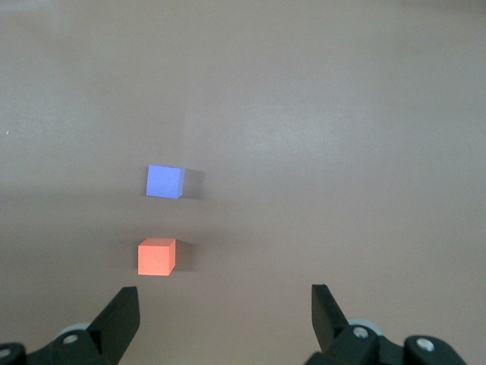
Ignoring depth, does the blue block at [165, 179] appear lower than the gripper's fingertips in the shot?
no
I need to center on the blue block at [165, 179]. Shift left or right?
left
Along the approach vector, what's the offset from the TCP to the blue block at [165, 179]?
405 millimetres
